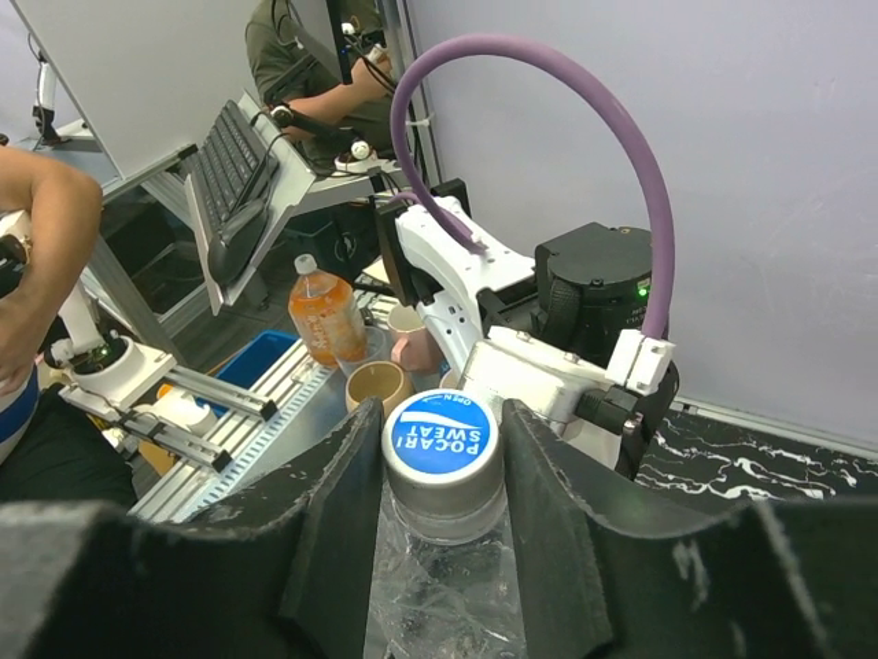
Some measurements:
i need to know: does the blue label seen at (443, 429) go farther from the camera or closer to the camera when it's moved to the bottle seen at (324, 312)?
Farther

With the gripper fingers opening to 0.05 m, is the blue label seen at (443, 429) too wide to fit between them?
Nope

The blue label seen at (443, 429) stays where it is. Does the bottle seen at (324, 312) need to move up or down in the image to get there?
Down

